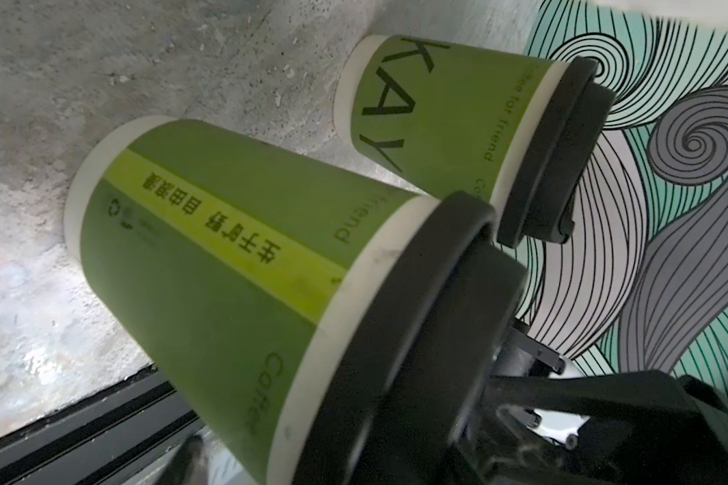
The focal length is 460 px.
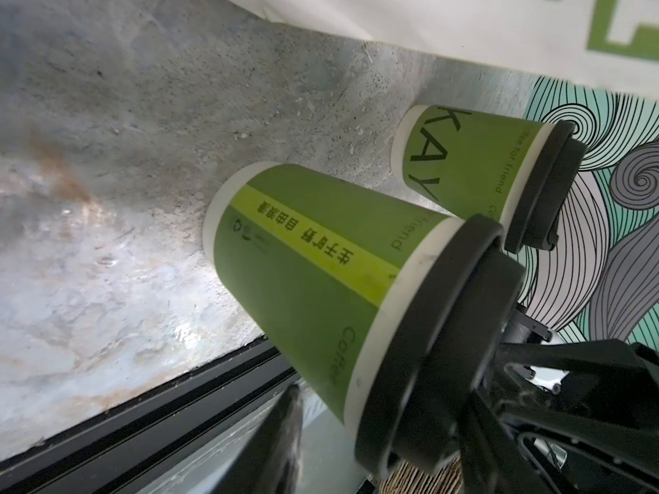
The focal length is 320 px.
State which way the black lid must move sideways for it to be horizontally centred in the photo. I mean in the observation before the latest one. left
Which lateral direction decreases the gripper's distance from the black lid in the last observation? right
